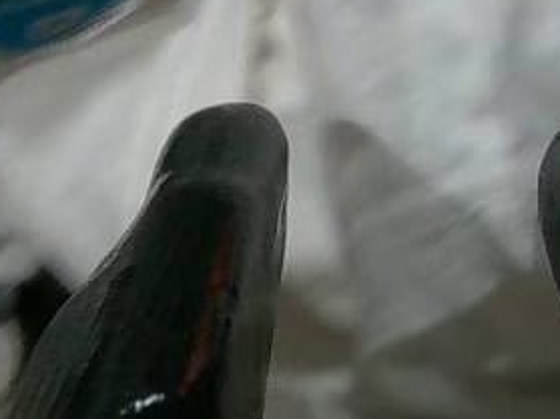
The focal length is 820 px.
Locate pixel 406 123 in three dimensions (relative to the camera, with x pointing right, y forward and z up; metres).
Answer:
(0.019, 0.121, 0.013)

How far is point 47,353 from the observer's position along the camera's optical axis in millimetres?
68

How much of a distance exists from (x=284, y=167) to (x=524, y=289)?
1.57 inches

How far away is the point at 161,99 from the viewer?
16.2 cm

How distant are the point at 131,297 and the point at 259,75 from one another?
0.318ft

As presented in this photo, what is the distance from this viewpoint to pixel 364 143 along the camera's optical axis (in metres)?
0.126

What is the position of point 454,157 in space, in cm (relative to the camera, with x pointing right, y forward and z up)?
(2.5, 11.4, 0.7)

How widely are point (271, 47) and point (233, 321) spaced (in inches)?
4.02

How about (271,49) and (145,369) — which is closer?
(145,369)

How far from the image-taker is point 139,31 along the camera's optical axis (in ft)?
0.553

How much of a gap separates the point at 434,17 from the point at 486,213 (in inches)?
1.30

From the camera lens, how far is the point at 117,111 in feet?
0.529

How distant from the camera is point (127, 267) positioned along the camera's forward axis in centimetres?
6.9

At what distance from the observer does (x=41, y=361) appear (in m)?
0.068

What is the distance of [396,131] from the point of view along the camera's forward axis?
12.2 cm

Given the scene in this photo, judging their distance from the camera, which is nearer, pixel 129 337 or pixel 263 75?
pixel 129 337

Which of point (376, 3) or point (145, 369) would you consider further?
point (376, 3)

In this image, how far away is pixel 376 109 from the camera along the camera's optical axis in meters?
0.125

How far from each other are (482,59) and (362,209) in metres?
0.029

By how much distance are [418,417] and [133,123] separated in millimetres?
78

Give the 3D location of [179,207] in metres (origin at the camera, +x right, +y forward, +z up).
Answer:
(-0.009, 0.073, 0.000)
